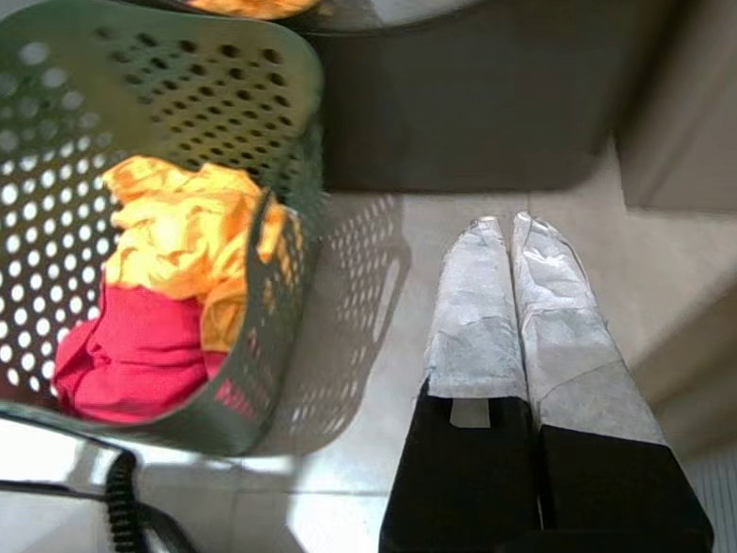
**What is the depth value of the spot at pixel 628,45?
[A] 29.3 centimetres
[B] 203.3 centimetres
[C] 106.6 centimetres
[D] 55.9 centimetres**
D

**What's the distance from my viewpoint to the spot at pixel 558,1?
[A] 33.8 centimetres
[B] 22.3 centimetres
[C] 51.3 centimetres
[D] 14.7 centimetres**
C

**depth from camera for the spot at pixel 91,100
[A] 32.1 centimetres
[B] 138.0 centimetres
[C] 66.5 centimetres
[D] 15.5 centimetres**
C

